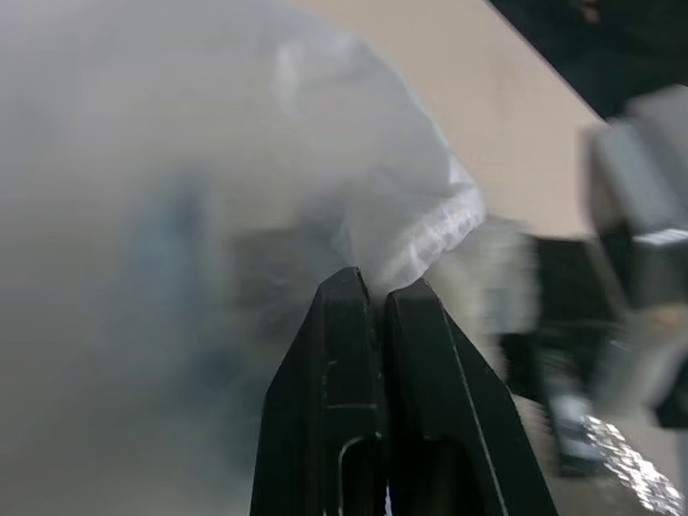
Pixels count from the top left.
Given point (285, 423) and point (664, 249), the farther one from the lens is point (664, 249).
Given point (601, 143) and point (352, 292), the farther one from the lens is point (601, 143).
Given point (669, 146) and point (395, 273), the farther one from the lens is point (669, 146).
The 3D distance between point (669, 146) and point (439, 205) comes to 6 centimetres.
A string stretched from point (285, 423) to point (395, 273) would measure 3 centimetres.
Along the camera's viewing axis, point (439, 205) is 9 centimetres out.
